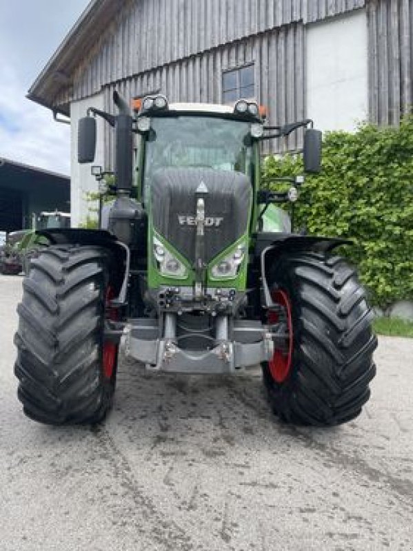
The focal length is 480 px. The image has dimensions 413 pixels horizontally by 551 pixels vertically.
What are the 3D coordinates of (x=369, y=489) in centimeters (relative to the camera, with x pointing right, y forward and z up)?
(89, 262, -116)

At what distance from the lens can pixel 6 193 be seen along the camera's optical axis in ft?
98.2

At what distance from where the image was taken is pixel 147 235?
3.89 metres

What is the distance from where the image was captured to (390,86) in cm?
907

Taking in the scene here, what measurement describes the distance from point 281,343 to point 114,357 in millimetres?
1244

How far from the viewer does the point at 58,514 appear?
229cm

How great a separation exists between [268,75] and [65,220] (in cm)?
1107

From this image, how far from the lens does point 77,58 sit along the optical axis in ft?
44.9

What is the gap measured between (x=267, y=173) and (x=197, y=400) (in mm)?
6519

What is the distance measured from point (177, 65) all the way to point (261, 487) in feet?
37.2

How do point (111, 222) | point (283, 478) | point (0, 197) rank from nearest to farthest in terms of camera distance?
point (283, 478), point (111, 222), point (0, 197)

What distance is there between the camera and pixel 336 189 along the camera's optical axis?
8.57m

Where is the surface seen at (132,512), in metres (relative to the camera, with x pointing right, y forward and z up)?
(-0.36, 2.31, -1.14)

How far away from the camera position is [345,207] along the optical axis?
839 centimetres

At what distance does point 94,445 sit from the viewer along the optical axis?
3.07 metres

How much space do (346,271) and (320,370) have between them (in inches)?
29.0

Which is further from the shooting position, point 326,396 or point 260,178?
point 260,178

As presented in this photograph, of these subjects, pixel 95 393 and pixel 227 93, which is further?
pixel 227 93

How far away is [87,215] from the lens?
44.2ft

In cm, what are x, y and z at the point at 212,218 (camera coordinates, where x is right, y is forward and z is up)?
(4, 304, 36)

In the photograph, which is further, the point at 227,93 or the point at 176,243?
the point at 227,93

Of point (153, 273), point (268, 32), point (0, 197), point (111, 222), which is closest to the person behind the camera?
point (153, 273)

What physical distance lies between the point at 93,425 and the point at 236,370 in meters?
1.12
